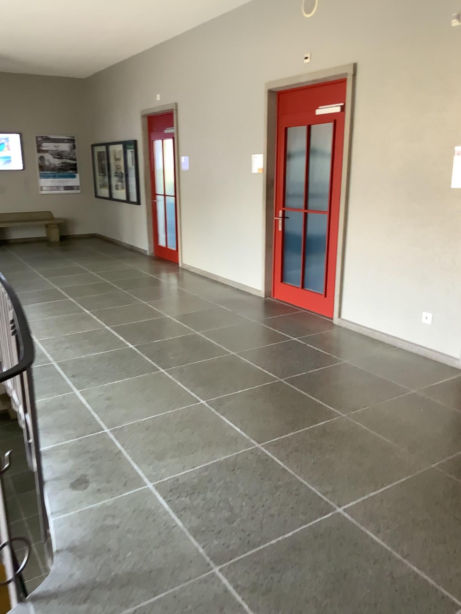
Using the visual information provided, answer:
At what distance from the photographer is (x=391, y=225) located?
4.49 metres

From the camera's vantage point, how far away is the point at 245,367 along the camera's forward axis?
13.7ft

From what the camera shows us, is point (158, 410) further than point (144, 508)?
Yes

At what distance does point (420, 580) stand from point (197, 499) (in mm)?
1062

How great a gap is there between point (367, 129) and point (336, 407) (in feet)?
8.43

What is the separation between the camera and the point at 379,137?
4457mm

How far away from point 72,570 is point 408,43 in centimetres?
428

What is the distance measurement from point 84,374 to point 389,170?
10.1 feet

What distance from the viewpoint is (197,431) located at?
3166 mm

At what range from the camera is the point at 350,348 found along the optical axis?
4.55 m

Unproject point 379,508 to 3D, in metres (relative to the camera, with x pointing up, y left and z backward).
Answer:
(-1.00, -0.72, -2.44)

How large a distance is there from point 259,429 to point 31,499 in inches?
59.6

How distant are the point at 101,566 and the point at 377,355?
298cm

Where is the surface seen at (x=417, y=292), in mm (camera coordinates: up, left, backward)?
(65, -1608, -4344)

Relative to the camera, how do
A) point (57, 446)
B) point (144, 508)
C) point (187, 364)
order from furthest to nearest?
1. point (187, 364)
2. point (57, 446)
3. point (144, 508)

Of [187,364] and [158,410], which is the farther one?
[187,364]

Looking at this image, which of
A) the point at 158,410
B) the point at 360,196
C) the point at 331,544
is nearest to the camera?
the point at 331,544

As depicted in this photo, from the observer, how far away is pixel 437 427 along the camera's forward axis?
3166 millimetres

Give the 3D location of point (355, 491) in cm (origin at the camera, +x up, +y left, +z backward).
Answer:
(-97, -64, -257)

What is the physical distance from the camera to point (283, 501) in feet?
8.25

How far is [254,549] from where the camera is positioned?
7.19 feet

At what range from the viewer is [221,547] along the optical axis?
2211mm

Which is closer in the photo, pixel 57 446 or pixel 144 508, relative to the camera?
pixel 144 508
